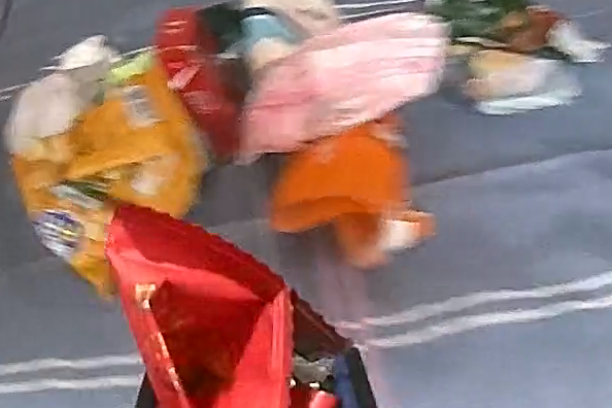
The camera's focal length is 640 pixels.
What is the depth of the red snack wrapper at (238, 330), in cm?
10.4
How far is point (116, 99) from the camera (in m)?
0.39
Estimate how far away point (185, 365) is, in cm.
10.3
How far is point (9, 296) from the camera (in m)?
0.38
